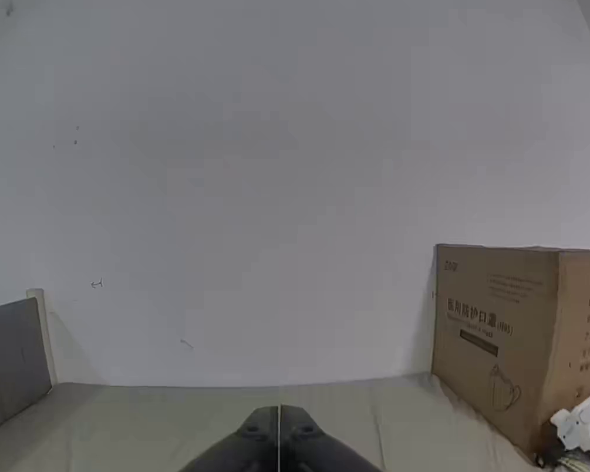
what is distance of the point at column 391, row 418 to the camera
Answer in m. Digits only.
0.841
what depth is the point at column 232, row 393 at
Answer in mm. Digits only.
1044
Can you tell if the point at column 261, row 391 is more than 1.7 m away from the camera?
No.
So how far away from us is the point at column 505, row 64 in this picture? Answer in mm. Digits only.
1189
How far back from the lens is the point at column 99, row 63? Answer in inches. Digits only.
43.2
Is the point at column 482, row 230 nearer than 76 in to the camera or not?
Yes.
